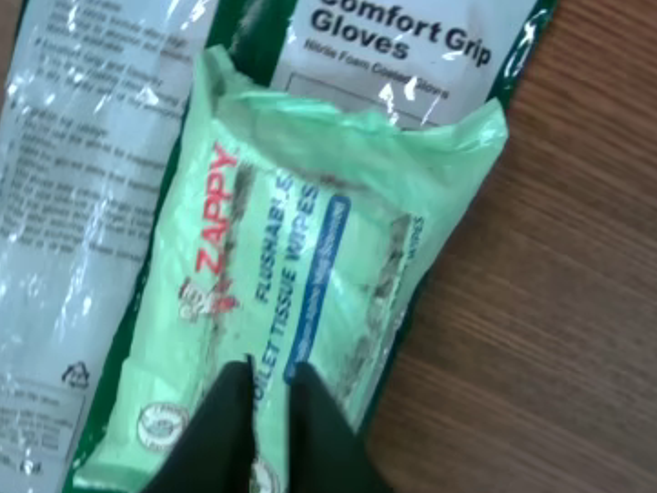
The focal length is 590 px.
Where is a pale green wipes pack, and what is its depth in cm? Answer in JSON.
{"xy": [319, 195], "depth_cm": 13.1}
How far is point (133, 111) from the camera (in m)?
0.163
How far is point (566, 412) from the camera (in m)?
0.184
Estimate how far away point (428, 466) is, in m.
0.188
